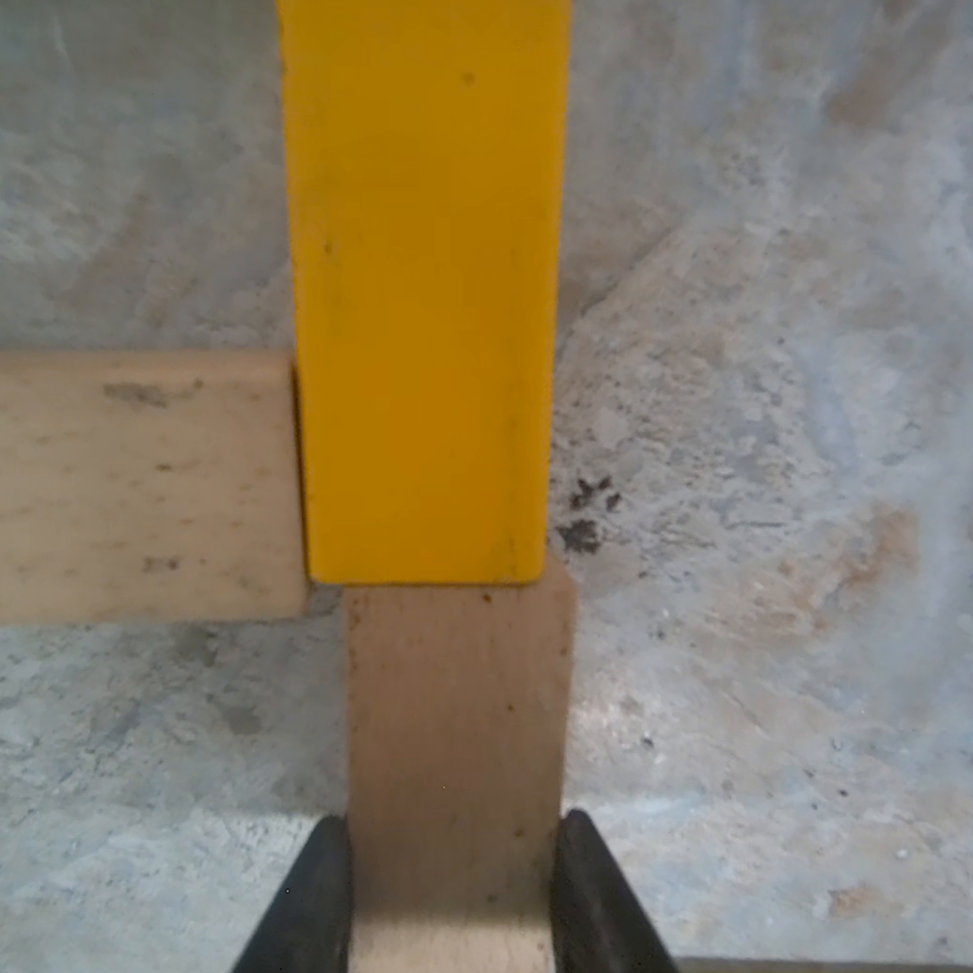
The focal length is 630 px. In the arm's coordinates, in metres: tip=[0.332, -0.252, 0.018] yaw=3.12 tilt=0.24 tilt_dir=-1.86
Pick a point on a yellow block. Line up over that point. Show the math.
Yellow block: pixel (401, 319)
Going straight down, the gripper lands at: (454, 834)
Gap right in the image ≈ -0.006 m
Gap up in the image ≈ 0.071 m
Image right, in the arm's axes = (cos(yaw), sin(yaw)) = (cos(3.12), sin(3.12)) = (-1.000, 0.022)
Image up, in the arm's axes = (-sin(yaw), cos(yaw)) = (-0.022, -1.000)
Move = gap right × image right + gap up × image up = -0.006 × (-1.000, 0.022) + 0.071 × (-0.022, -1.000) = (0.004, -0.071) m
Target = tip + move = (0.332, -0.252) + (0.004, -0.071) = (0.336, -0.323) m
Length of the move = √(0.004² + (-0.071)²) = 0.071 m
Lined up before moving (within 0.02 m)? 0.071 ≥ 0.02, so no
